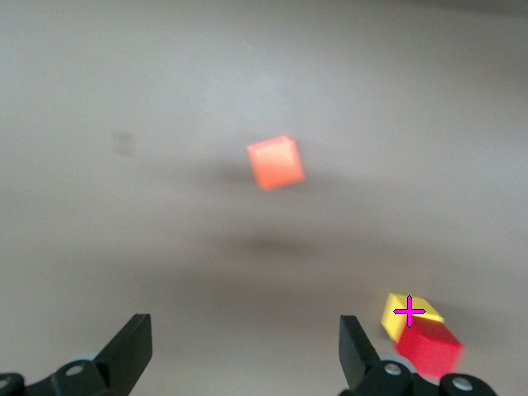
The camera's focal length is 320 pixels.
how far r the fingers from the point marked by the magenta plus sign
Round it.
32 centimeters.
